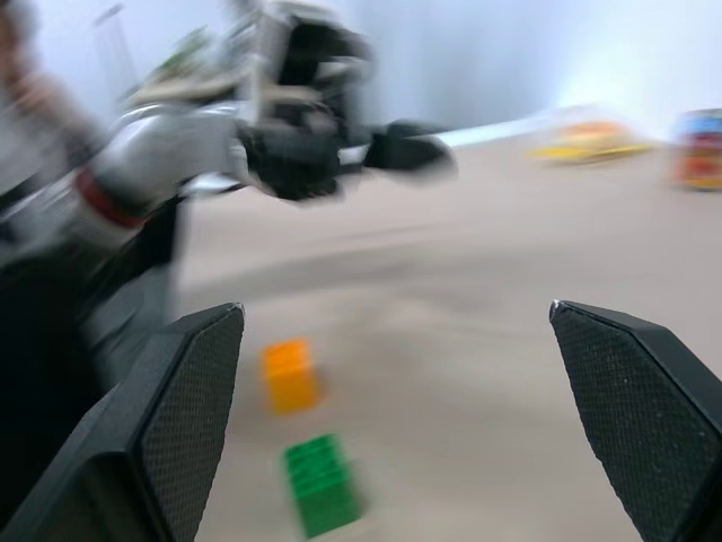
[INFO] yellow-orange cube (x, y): (291,376)
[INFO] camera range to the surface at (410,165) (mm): 329
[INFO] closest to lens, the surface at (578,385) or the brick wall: Not found
